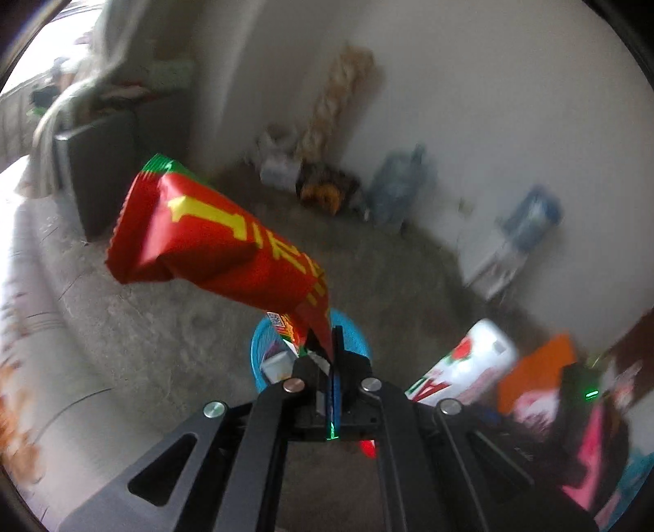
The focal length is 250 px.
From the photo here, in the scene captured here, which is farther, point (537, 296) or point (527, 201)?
point (537, 296)

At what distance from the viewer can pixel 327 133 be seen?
1146 mm

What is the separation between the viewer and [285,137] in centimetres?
126.3

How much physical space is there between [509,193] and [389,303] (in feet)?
3.401

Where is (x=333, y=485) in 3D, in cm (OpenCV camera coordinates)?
(1.7, 54.7, 49.0)

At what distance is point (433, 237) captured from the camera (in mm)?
1524

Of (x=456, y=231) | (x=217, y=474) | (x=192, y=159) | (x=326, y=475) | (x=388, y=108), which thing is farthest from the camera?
(x=456, y=231)

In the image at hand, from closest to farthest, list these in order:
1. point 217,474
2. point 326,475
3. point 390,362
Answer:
1. point 217,474
2. point 326,475
3. point 390,362

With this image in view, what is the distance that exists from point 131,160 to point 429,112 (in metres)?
1.395

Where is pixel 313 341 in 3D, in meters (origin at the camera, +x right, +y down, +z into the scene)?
(-0.005, 0.024, 0.091)

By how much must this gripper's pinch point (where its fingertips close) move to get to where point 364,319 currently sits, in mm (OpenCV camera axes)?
(137, 123, 755)

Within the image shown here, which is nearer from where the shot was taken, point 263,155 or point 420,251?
point 263,155

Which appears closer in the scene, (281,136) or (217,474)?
(217,474)

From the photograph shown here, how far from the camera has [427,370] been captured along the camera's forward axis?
849 mm

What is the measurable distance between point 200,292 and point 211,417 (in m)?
0.719

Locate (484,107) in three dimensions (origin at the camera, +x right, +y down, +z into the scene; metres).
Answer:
(0.832, -0.890, 0.908)

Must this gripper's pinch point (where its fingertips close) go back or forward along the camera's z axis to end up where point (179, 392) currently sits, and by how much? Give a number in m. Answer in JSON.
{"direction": "forward", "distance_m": 0.366}

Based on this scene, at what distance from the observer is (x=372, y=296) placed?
97.4 centimetres

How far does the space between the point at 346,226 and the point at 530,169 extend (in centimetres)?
115.4

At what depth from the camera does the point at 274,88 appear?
1.004 meters

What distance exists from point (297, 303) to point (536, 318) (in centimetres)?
229.8

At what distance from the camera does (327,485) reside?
48.5 cm

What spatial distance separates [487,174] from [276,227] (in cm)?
119.6

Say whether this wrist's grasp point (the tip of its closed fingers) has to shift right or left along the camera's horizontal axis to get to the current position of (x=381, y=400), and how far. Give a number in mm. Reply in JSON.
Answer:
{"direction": "right", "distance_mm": 18}

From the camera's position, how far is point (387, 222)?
1312mm

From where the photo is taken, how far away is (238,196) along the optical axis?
1034 mm

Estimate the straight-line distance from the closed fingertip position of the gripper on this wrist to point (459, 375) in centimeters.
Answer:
16.4
